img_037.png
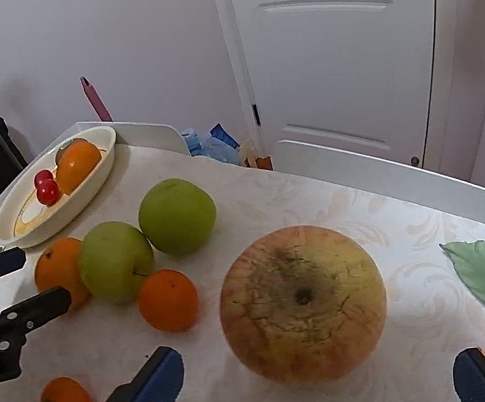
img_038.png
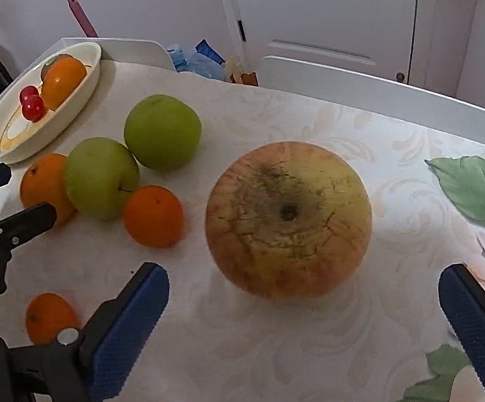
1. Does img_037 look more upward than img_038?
Yes
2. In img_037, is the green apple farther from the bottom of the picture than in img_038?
No
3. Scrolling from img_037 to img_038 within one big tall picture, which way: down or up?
Down
